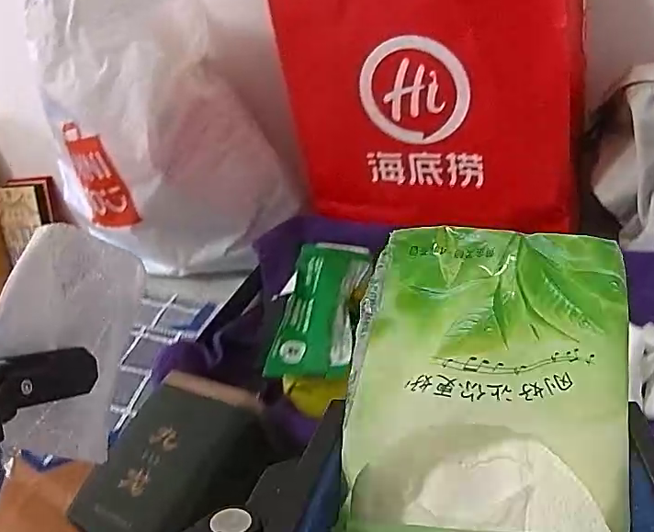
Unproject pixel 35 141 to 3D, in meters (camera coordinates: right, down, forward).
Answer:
(-0.494, -0.195, 0.831)

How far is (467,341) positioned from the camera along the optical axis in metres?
0.109

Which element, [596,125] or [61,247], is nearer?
[61,247]

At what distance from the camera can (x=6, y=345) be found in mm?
197

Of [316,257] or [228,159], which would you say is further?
[228,159]

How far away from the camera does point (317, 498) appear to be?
90mm

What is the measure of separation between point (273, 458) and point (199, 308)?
20.8 centimetres

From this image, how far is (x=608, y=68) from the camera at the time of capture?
43.2 centimetres

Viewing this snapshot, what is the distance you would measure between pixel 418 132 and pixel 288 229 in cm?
15.1

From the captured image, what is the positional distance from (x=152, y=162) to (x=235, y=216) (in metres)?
0.096

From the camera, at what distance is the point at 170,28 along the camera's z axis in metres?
0.411

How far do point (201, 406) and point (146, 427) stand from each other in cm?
3.8

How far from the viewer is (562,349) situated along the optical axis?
0.101 metres

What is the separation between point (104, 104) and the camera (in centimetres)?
42.6

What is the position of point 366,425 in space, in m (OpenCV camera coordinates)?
(0.007, 0.031, 0.106)

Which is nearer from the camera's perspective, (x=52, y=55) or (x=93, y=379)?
(x=93, y=379)

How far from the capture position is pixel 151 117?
426mm

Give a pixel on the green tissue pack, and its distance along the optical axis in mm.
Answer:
[488,407], 100 mm
